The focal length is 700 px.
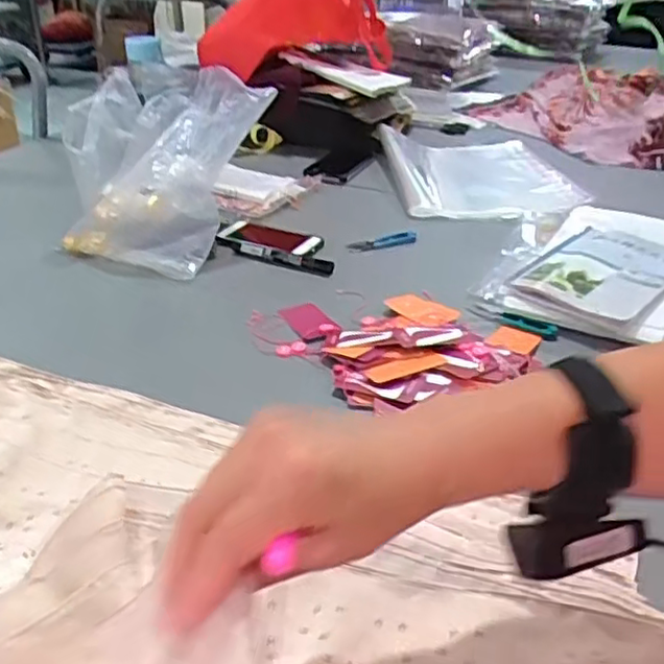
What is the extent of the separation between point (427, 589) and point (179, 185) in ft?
2.05

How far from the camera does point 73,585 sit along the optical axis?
421 mm

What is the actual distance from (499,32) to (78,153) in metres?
1.21

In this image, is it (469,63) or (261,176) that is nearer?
(261,176)

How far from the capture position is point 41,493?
50.3 centimetres

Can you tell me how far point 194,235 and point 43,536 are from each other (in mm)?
492

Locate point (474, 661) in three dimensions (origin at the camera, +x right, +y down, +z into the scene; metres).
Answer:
(0.075, 0.174, 0.370)

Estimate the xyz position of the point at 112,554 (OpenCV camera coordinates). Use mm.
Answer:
(-137, 139, 439)

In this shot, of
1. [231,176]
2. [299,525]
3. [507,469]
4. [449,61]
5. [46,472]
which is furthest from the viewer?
[449,61]

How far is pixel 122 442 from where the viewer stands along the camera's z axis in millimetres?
572

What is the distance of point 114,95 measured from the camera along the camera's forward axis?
2.979 ft

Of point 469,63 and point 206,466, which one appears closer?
point 206,466

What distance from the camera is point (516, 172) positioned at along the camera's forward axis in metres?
1.20

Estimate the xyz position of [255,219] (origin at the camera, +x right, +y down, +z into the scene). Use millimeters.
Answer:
(-108, -158, 989)

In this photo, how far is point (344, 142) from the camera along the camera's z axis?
1.26 m

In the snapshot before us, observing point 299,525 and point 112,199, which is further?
point 112,199

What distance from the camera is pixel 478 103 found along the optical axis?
155.2cm

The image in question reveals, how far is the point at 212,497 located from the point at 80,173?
2.348 ft

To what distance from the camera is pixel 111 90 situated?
90.1cm

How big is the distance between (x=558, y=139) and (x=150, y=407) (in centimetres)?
102.5

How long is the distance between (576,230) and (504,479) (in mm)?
643

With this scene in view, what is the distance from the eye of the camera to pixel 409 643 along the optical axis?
1.257 ft

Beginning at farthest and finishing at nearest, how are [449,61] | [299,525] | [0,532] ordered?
[449,61] → [0,532] → [299,525]
